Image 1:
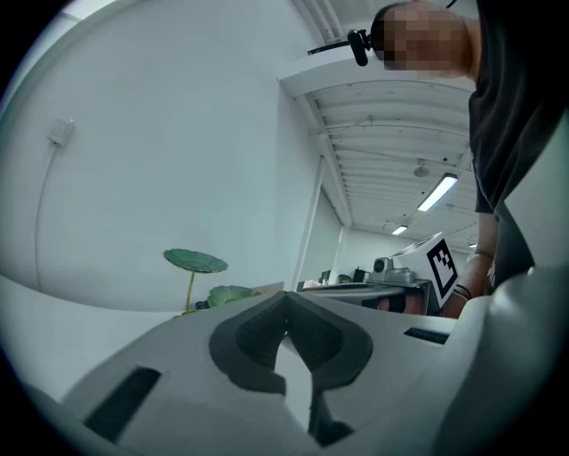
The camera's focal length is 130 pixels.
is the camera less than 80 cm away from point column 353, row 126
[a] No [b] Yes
[a]

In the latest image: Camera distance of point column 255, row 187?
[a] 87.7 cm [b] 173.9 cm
[a]

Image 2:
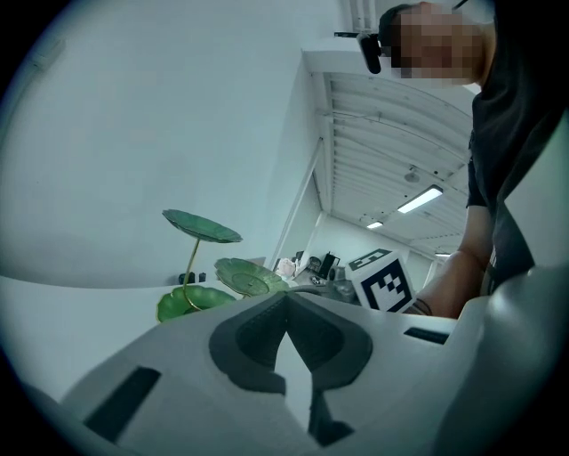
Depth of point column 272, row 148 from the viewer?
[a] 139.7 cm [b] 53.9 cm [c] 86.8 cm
[c]

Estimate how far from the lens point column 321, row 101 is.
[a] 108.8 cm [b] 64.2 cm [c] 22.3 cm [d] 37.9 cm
[a]

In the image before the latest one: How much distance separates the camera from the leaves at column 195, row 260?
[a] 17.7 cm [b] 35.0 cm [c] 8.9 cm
[b]

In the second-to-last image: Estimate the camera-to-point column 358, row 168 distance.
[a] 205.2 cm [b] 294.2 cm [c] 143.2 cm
[a]

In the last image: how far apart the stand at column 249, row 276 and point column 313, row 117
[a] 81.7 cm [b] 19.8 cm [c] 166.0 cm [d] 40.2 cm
[c]

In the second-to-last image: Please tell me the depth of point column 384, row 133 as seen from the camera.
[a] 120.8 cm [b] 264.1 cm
[a]

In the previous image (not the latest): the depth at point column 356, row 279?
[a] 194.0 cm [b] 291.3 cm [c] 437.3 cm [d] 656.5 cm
[c]

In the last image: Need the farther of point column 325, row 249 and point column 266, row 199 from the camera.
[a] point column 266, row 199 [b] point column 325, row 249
[b]

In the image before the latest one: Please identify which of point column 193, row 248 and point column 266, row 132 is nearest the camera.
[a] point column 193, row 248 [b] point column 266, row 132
[a]

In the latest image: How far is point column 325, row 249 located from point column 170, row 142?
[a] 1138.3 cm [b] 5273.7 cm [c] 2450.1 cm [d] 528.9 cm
[d]

